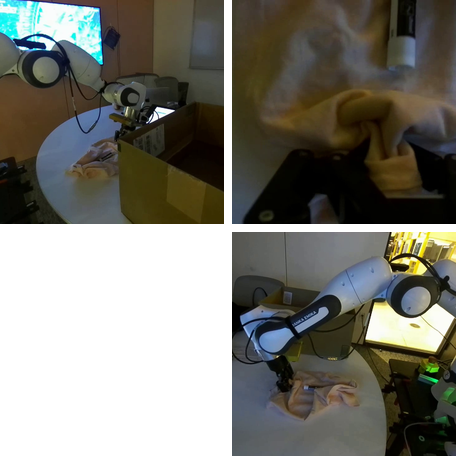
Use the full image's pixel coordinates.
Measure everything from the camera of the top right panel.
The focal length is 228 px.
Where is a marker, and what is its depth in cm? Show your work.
Pixel: (402, 47)
Edge pixels: (389, 34), (414, 35)
Span in the image = √((414 − 389)² + (35 − 34)²) = 25 px
Physical span ≈ 1.7 cm
Distance from the camera = focal length × physical span ÷ span in the image = 228 × 1.7 ÷ 25 = 15.5 cm
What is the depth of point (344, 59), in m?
0.15
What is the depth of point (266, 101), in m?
0.15
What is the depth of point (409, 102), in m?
0.14
